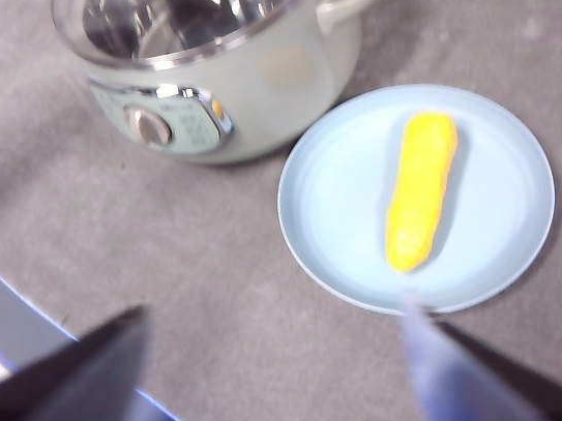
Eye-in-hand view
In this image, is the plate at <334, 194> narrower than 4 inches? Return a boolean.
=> false
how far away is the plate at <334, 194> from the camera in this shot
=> roughly 15.3 inches
